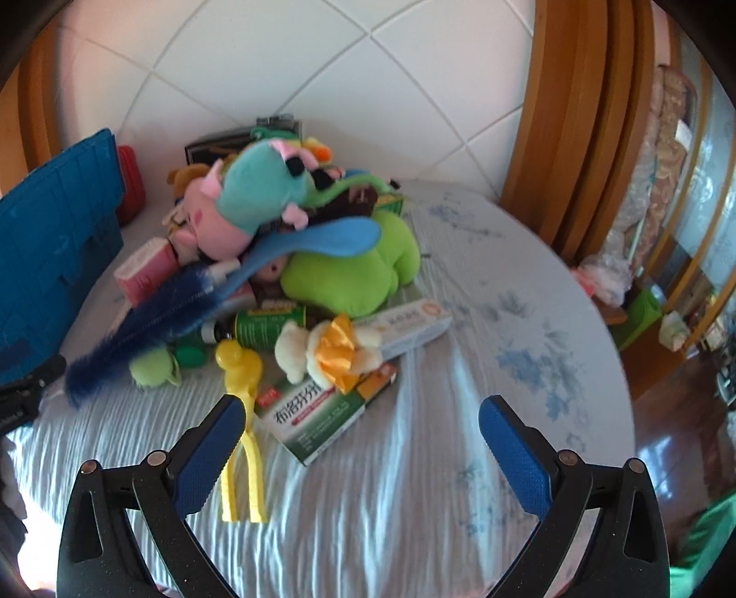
Q1. Judging by the image, how wide do you think the orange bow seen at x=336, y=347 is, in meters? Return JSON.
A1. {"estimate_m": 0.035}

Q2. Compare the green plush seen at x=353, y=287 with the orange bow seen at x=336, y=347: which one is closer to the camera? Return JSON.
A2. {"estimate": "orange bow"}

Q3. How far is it from the orange bow seen at x=336, y=347 over to the green plush seen at x=353, y=287, in meters? Return JSON.
A3. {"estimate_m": 0.070}

